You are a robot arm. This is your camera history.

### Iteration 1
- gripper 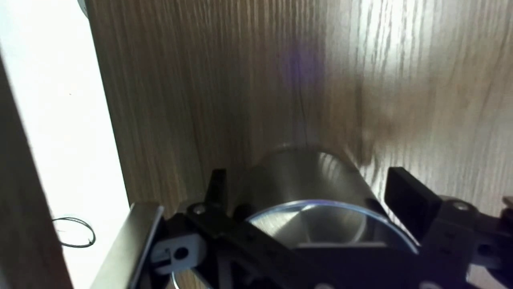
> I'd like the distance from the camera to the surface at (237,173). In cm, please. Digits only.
18.7
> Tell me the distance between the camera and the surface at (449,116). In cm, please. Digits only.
16.5
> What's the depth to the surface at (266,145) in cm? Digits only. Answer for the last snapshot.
18.0

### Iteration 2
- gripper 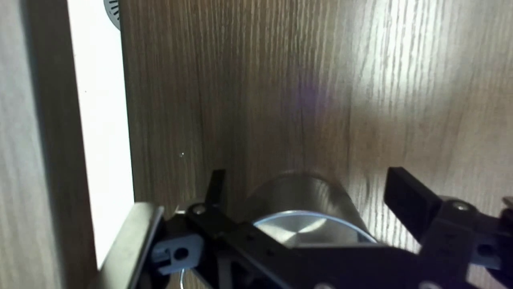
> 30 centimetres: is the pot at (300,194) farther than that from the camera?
No
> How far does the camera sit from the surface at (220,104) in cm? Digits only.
20.1
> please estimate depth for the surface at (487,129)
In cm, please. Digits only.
18.0
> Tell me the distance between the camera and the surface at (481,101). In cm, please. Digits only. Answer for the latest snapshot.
17.8
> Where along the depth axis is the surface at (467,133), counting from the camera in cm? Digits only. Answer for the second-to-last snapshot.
16.7
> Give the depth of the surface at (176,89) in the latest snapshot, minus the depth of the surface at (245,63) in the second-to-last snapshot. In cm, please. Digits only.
3.6
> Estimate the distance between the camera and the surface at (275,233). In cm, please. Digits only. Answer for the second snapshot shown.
21.1
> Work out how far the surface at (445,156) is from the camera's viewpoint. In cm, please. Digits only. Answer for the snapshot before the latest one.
17.2
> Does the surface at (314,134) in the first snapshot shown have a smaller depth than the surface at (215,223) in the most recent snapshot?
No
